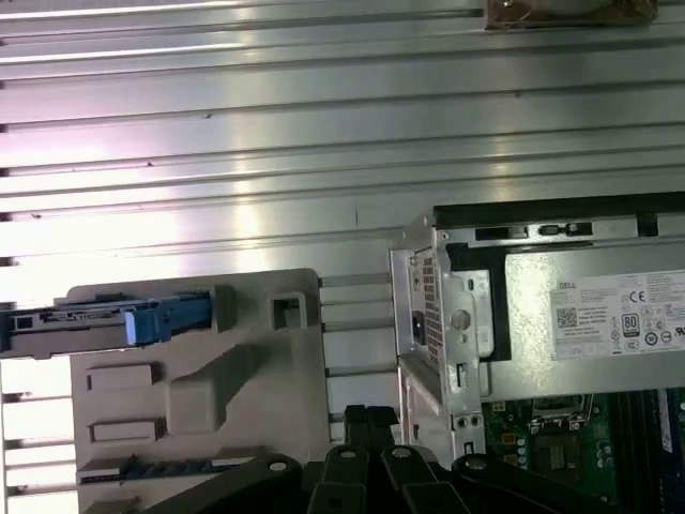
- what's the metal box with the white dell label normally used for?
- it's a power supply, used to feed electricity to the computer's parts.
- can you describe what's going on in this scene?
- an opened computer case sits on a ridged metal surface, with some of its green circuit board showing. to the left is a grey molded holder with blue and black parts resting on it. a black gripper reaches in from the bottom edge.
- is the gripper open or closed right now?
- it looks closed, with its black fingertips together.
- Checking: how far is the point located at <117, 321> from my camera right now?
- Roughly 22.0 cm.
